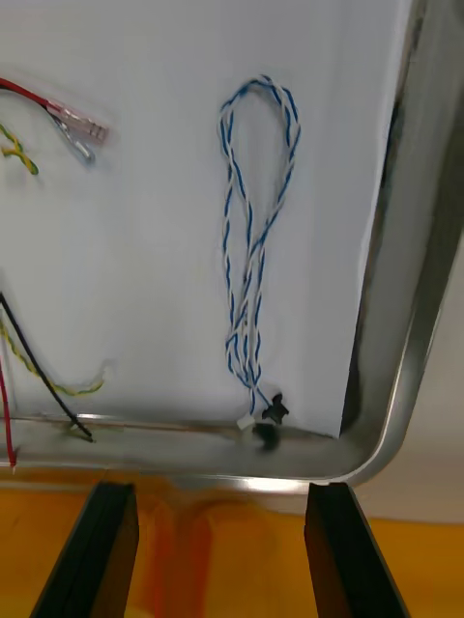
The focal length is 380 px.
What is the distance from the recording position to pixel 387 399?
0.528 ft

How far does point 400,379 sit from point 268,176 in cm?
9.9

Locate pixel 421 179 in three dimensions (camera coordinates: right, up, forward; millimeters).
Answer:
(72, 47, 137)

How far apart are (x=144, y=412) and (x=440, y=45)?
0.639ft

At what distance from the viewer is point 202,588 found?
195 mm

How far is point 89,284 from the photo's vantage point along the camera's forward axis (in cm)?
17.3

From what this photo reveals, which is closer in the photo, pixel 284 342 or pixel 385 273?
pixel 385 273

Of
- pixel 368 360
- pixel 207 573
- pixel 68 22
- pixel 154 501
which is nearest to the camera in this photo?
pixel 68 22

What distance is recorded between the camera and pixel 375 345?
168 millimetres

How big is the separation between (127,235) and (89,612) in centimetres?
13.1

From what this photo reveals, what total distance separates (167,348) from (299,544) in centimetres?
13.2

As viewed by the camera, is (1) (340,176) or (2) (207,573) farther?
(2) (207,573)

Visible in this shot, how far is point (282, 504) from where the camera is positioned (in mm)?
227

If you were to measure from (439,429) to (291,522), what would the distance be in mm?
99

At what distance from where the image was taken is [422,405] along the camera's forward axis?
0.198 m

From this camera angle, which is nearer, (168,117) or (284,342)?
(168,117)

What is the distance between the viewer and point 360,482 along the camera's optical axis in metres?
0.176

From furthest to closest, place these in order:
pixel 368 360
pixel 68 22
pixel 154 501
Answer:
pixel 154 501 > pixel 368 360 > pixel 68 22

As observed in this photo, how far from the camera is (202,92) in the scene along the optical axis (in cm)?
14.3

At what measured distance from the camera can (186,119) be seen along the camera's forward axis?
14.7 cm

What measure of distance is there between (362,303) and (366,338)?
0.054 feet

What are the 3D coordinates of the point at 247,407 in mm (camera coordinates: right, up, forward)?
(12, -50, 194)

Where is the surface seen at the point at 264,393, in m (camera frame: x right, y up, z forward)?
(0.020, -0.042, 0.191)
